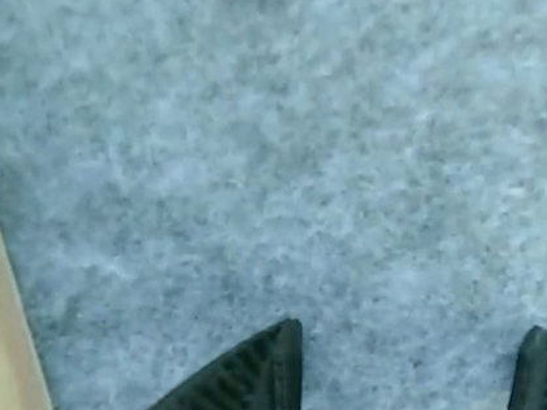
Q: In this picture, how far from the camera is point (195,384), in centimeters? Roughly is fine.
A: 10
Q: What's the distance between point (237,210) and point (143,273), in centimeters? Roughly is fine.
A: 2
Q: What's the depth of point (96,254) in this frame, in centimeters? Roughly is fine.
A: 12
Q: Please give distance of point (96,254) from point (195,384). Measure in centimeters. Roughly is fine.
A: 4
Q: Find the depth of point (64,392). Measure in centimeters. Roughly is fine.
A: 12
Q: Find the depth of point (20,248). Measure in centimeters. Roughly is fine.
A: 12
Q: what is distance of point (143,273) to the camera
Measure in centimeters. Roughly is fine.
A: 12
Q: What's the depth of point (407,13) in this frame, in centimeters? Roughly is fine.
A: 11
